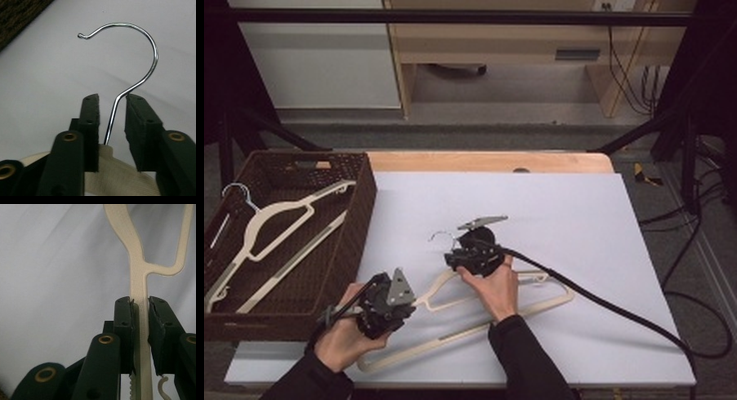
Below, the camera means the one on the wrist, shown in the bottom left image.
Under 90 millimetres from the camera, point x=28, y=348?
nope
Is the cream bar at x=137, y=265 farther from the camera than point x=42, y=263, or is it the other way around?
Point x=42, y=263.
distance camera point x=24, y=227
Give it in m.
About 0.228 metres from the camera.
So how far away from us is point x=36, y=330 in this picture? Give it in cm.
18.8 centimetres or so.
